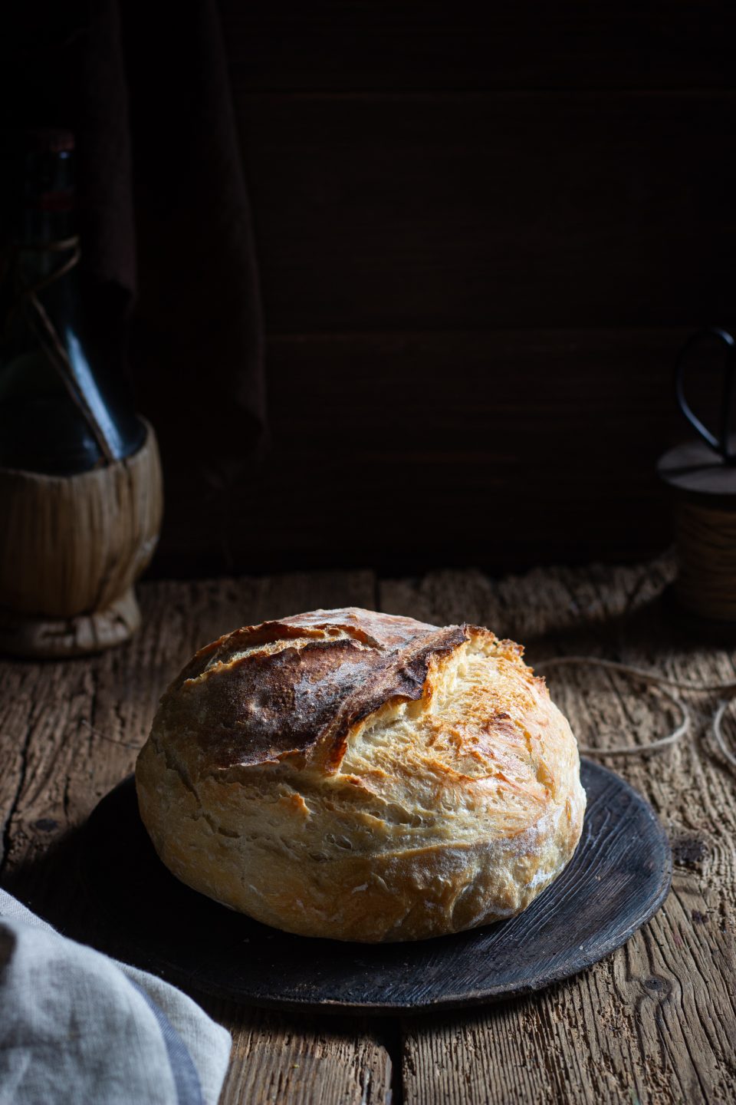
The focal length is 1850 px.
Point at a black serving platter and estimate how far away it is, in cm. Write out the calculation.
Pixel: (382, 972)
Edge pixels: (117, 933), (655, 911)
Apparent span = √((655 - 117)² + (933 - 911)²) = 538 px
Physical span ≈ 25.6 cm
Depth = focal length × physical span / apparent span = 1850 × 25.6 / 538 = 88.0 cm
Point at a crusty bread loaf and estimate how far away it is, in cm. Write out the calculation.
Pixel: (361, 777)
Edge pixels: (139, 760), (583, 793)
Apparent span = √((583 - 139)² + (793 - 760)²) = 445 px
Physical span ≈ 21.4 cm
Depth = focal length × physical span / apparent span = 1850 × 21.4 / 445 = 89.0 cm
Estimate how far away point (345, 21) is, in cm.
129.6
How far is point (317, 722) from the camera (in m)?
0.889
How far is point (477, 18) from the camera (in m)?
1.305
